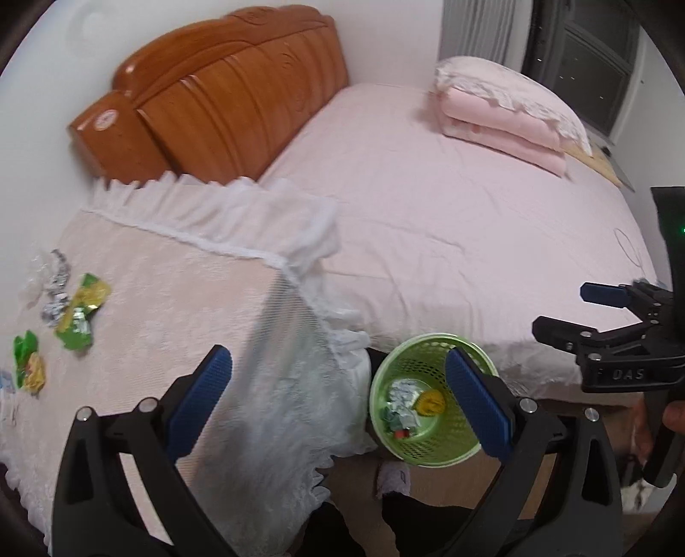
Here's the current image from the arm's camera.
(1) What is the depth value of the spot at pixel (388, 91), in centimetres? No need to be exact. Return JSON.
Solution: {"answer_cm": 123}
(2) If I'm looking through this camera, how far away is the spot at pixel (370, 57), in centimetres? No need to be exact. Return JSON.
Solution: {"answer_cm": 116}
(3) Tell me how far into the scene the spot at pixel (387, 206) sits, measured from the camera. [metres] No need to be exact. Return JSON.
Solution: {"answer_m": 0.71}
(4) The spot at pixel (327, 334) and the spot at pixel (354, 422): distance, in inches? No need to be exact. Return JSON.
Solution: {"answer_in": 12}
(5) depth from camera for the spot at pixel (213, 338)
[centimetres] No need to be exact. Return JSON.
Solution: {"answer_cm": 20}
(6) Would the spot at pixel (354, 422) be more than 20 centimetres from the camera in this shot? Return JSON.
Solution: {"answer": true}
